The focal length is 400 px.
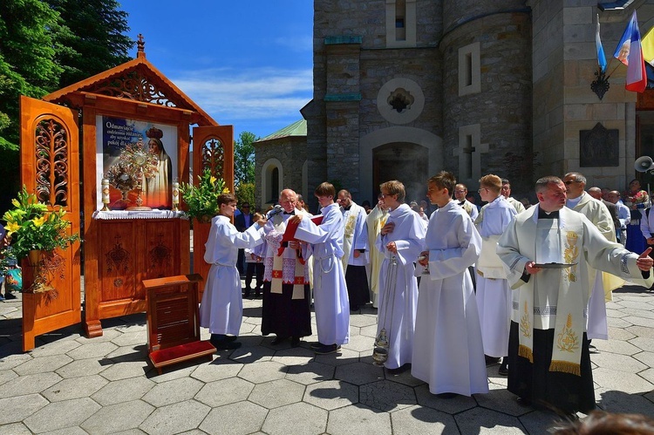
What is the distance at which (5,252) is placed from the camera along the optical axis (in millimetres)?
4855

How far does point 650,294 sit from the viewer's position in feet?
25.5

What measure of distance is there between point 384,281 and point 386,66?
12561 millimetres

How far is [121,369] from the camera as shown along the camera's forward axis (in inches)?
169

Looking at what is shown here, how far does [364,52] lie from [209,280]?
12.5 meters

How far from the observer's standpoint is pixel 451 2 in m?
14.2

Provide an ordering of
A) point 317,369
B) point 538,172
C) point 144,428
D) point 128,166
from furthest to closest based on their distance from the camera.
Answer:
point 538,172, point 128,166, point 317,369, point 144,428

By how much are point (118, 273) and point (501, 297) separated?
17.2 ft

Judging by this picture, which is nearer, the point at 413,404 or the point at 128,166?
the point at 413,404

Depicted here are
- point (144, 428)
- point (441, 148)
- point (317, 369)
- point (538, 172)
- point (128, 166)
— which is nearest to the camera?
point (144, 428)

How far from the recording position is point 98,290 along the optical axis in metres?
5.64

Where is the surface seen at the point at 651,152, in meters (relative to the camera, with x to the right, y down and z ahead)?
(14.86, -2.99, 18.41)

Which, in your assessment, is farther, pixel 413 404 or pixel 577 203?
pixel 577 203

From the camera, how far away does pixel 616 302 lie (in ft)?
22.9

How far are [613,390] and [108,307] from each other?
6.13m

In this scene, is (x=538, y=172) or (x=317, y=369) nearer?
(x=317, y=369)

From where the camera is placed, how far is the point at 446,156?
14.6 m

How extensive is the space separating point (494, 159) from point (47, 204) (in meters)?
12.1

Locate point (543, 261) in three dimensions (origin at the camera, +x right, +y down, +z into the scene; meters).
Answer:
(1.72, 0.35, 3.18)

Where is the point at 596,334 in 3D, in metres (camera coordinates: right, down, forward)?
(3.00, 1.31, 4.49)

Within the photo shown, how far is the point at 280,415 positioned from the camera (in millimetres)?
3281

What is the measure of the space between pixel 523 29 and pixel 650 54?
4.81m

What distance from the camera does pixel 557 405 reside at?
10.3 ft
